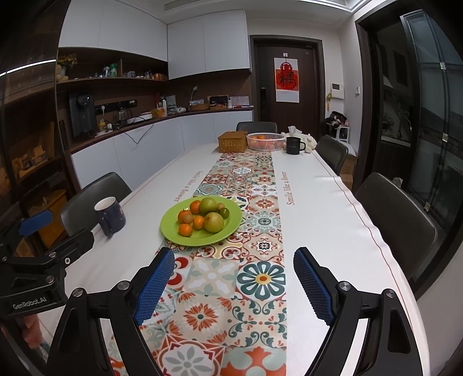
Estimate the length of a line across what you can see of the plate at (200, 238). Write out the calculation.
Physical size ~ 21.6 cm
Opposite edges: (160, 222), (241, 219)
Size in the image = sqrt((241 - 160)**2 + (222 - 219)**2) = 81 px
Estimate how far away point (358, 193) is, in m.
0.531
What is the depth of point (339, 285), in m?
0.071
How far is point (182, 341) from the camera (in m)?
0.205
